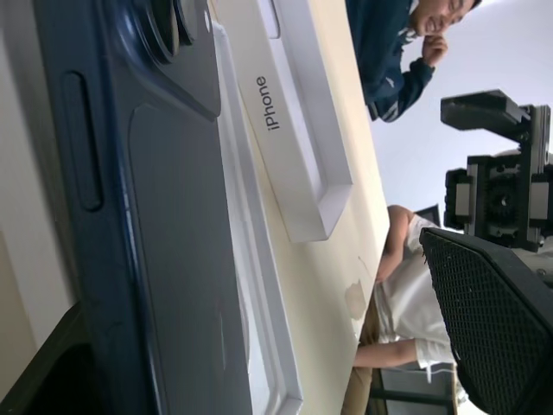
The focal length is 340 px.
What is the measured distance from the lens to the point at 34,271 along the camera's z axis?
0.257 feet

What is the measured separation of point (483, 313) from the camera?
0.238 feet

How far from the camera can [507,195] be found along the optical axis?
0.614 ft

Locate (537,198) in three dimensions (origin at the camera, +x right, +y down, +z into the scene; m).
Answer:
(0.136, -0.006, 0.175)

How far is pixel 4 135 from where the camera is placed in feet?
0.24

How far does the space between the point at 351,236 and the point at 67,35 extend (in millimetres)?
339

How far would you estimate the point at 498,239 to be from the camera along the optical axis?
0.19 meters

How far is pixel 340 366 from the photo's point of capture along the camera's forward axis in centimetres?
29.1

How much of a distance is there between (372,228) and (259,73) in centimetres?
33.1

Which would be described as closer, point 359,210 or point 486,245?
point 486,245

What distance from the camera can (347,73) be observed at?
1.417ft

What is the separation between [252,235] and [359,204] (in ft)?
0.85

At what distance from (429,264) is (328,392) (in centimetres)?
20.8

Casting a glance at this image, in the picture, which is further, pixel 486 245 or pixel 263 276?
pixel 263 276

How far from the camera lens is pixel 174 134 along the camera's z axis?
0.07 metres

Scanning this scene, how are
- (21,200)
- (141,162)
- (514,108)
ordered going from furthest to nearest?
(514,108), (21,200), (141,162)

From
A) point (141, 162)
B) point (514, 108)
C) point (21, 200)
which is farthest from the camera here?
point (514, 108)

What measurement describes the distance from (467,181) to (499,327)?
0.15 metres

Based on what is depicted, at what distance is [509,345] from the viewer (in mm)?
65

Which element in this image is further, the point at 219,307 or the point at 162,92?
the point at 219,307

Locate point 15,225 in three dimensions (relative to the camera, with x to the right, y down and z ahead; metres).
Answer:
(-0.059, 0.003, 0.076)

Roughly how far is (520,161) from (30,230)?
21.6cm

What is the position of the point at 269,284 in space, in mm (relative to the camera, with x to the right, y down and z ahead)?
(-4, 41, 189)
